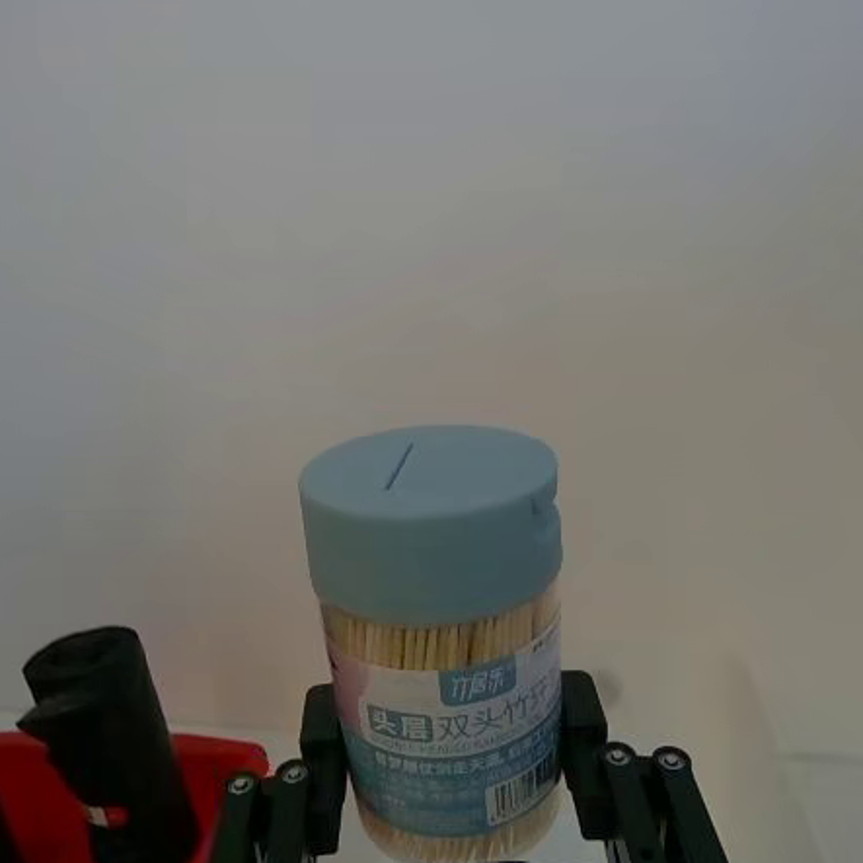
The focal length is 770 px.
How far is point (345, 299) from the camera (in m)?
0.402
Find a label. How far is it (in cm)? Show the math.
Position in the image: (450, 749)
Endpoints: (348, 747), (558, 718)
Size in the image = sqrt((558 - 348)**2 + (747 - 718)**2) = 212 px
Actual size ~ 3.9 cm
Distance from the camera = focal length * actual size / size in the image = 770 * 3.9 / 212 = 14.2 cm
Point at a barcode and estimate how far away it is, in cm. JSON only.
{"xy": [511, 797], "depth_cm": 13.7}
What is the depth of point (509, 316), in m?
0.389
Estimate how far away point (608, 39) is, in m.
0.334
